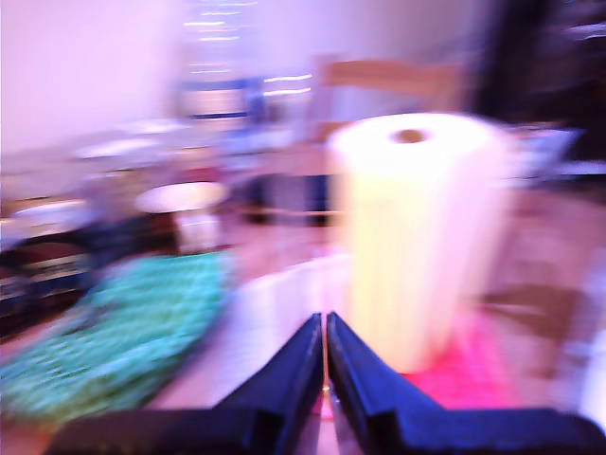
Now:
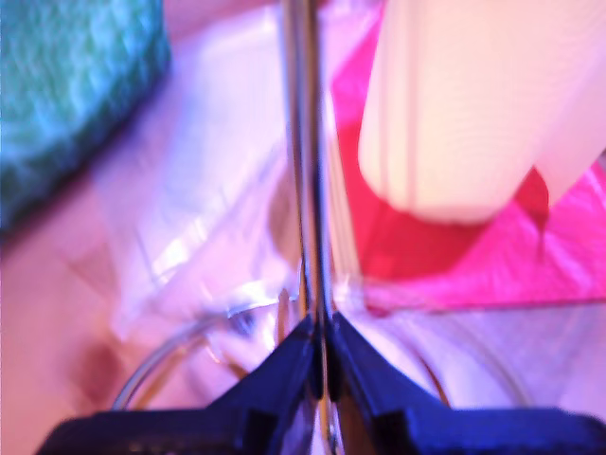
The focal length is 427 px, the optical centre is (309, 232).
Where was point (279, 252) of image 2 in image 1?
hidden
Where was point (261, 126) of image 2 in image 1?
[285, 320]
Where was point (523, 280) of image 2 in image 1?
[442, 400]
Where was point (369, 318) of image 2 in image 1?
hidden
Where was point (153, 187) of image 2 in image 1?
[225, 360]
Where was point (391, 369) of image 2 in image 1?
on the gripper
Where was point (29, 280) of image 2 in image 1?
hidden
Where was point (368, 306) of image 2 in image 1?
hidden
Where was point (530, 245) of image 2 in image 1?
[446, 379]
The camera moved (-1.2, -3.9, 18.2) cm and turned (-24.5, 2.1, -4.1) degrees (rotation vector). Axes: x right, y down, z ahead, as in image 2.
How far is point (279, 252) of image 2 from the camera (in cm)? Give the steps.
In image 1: hidden, so can't triangulate
Estimated depth ≈ 21.5 cm
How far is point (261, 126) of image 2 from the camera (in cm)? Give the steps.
In image 1: (285, 320)
Lens distortion: small
Corrected for the turn = (285, 320) rotated by (24.5, -2.1, 4.1) degrees = (269, 132)
Shift in x = 269 - 261 = 8 px, too small to triangulate
Estimated depth ≈ 26.3 cm
